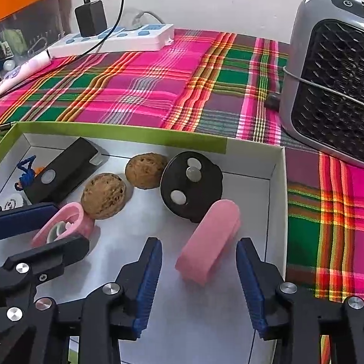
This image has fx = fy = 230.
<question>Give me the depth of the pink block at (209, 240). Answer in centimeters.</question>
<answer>about 11.8 cm</answer>
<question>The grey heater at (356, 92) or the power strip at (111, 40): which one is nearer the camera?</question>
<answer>the grey heater</answer>
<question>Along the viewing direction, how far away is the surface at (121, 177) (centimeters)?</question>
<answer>about 17.5 cm</answer>
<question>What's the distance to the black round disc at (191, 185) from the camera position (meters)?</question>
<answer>about 0.141 m</answer>
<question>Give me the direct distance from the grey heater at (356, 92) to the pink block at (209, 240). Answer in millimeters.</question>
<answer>about 141 mm</answer>
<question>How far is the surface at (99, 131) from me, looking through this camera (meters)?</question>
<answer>about 0.167 m</answer>
